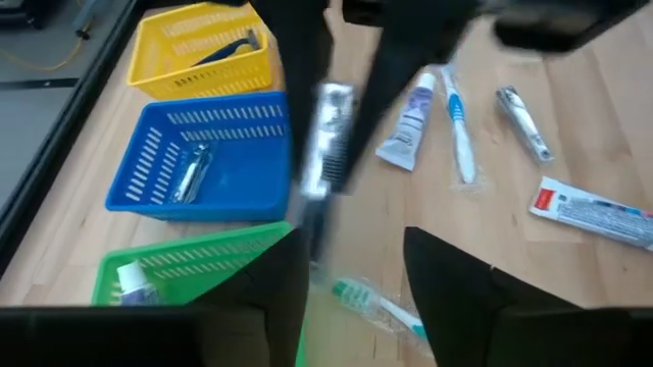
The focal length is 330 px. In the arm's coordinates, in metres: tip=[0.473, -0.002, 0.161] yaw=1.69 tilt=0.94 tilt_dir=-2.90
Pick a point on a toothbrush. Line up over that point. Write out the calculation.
Toothbrush: pixel (357, 296)
Where the gripper would land: (382, 329)
Offset right in the image ≈ -0.015 m
Offset up in the image ≈ 0.022 m
Image right, in the arm's axes = (cos(yaw), sin(yaw)) = (cos(1.69), sin(1.69)) = (-0.119, 0.993)
Image up, in the arm's axes = (-sin(yaw), cos(yaw)) = (-0.993, -0.119)
Move = offset right · image right + offset up · image up = -0.015 · (-0.119, 0.993) + 0.022 · (-0.993, -0.119) = (-0.020, -0.018) m
Target = tip + move = (0.473, -0.002) + (-0.020, -0.018) = (0.453, -0.020) m
Length of the move = √((-0.020)² + (-0.018)²) = 0.027 m
Already lined up (within 0.02 m)? 0.027 ≥ 0.02, so no
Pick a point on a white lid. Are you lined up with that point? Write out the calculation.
White lid: pixel (133, 279)
Where the gripper would land: (382, 329)
Offset right in the image ≈ -0.177 m
Offset up in the image ≈ 0.031 m
Image right, in the arm's axes = (cos(yaw), sin(yaw)) = (cos(1.69), sin(1.69)) = (-0.119, 0.993)
Image up, in the arm's axes = (-sin(yaw), cos(yaw)) = (-0.993, -0.119)
Move = offset right · image right + offset up · image up = -0.177 · (-0.119, 0.993) + 0.031 · (-0.993, -0.119) = (-0.010, -0.179) m
Target = tip + move = (0.473, -0.002) + (-0.010, -0.179) = (0.463, -0.181) m
Length of the move = √((-0.010)² + (-0.179)²) = 0.179 m
Lined up (within 0.02 m)? 0.179 ≥ 0.02, so no
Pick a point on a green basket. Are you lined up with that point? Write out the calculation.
Green basket: pixel (189, 264)
Where the gripper would land: (382, 329)
Offset right in the image ≈ -0.146 m
Offset up in the image ≈ 0.048 m
Image right, in the arm's axes = (cos(yaw), sin(yaw)) = (cos(1.69), sin(1.69)) = (-0.119, 0.993)
Image up, in the arm's axes = (-sin(yaw), cos(yaw)) = (-0.993, -0.119)
Move = offset right · image right + offset up · image up = -0.146 · (-0.119, 0.993) + 0.048 · (-0.993, -0.119) = (-0.030, -0.151) m
Target = tip + move = (0.473, -0.002) + (-0.030, -0.151) = (0.443, -0.153) m
Length of the move = √((-0.030)² + (-0.151)²) = 0.154 m
Lined up (within 0.02 m)? 0.154 ≥ 0.02, so no
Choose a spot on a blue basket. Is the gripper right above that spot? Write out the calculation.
Blue basket: pixel (239, 122)
Where the gripper would land: (382, 329)
Offset right in the image ≈ -0.121 m
Offset up in the image ≈ 0.188 m
Image right, in the arm's axes = (cos(yaw), sin(yaw)) = (cos(1.69), sin(1.69)) = (-0.119, 0.993)
Image up, in the arm's axes = (-sin(yaw), cos(yaw)) = (-0.993, -0.119)
Move = offset right · image right + offset up · image up = -0.121 · (-0.119, 0.993) + 0.188 · (-0.993, -0.119) = (-0.172, -0.143) m
Target = tip + move = (0.473, -0.002) + (-0.172, -0.143) = (0.301, -0.145) m
Length of the move = √((-0.172)² + (-0.143)²) = 0.224 m
Lined up (within 0.02 m)? 0.224 ≥ 0.02, so no
